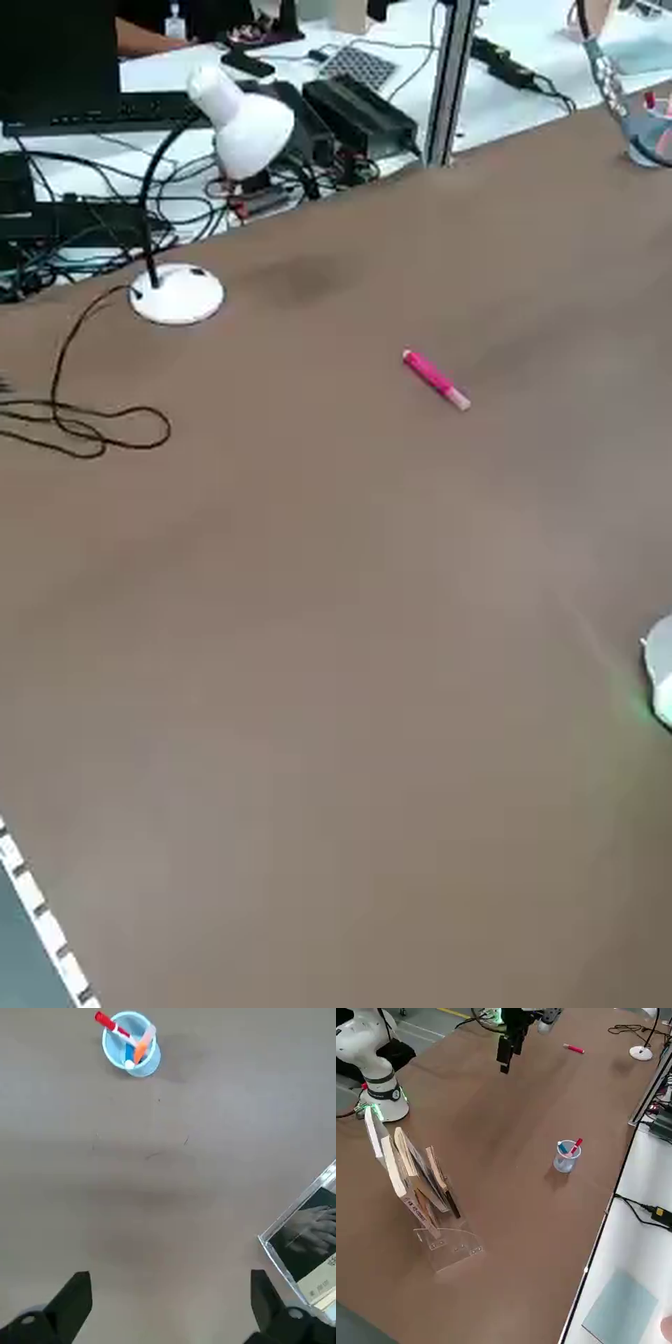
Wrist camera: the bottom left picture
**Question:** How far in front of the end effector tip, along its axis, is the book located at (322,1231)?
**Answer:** 0.324 meters ahead.

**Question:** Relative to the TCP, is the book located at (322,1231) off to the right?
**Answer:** Yes.

